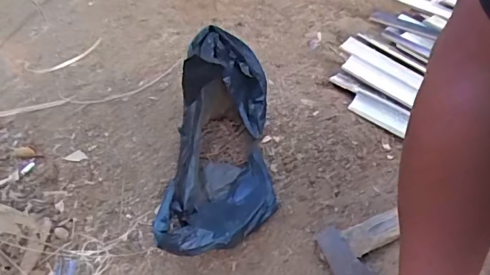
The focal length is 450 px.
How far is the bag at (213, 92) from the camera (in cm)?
58.7
